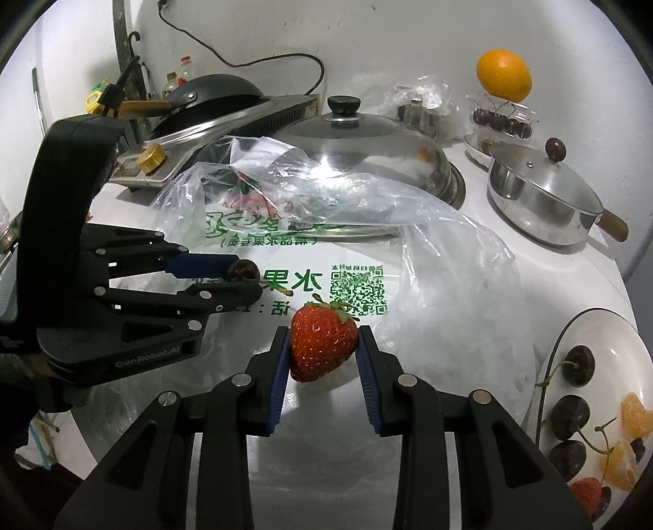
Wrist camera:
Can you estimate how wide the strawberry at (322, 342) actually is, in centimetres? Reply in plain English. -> The strawberry at (322, 342) is roughly 3.0 centimetres across.
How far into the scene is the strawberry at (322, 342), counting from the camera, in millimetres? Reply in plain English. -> The depth of the strawberry at (322, 342) is 104 millimetres.
